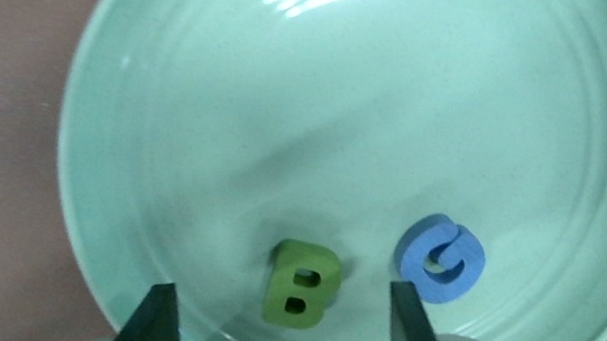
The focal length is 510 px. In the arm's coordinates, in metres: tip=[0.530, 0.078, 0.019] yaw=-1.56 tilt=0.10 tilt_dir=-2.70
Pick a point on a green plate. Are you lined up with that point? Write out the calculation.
Green plate: at (384, 30)
Spot straight below the gripper: (283, 281)
Offset right in the image ≈ 0.036 m
Offset up in the image ≈ 0.086 m
Image right, in the arm's axes = (cos(yaw), sin(yaw)) = (cos(-1.56), sin(-1.56)) = (0.011, -1.000)
Image up, in the arm's axes = (-sin(yaw), cos(yaw)) = (1.000, 0.011)
Move = offset right × image right + offset up × image up = 0.036 × (0.011, -1.000) + 0.086 × (1.000, 0.011) = (0.086, -0.035) m
Target = tip + move = (0.530, 0.078) + (0.086, -0.035) = (0.616, 0.043) m
Length of the move = √(0.086² + (-0.035)²) = 0.093 m
Lined up (within 0.02 m)? 0.093 ≥ 0.02, so no
